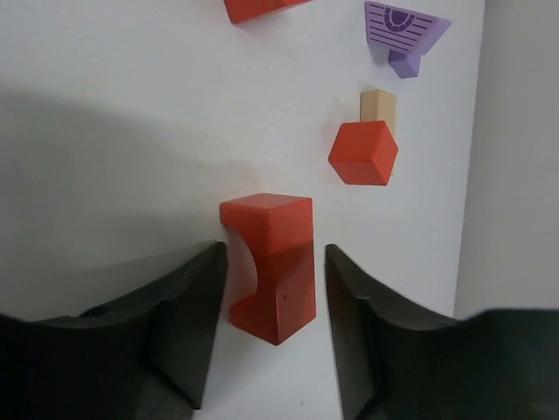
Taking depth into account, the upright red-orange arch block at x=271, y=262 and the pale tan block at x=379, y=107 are 15.0 centimeters apart.
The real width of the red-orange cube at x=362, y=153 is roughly 4.3 centimeters.
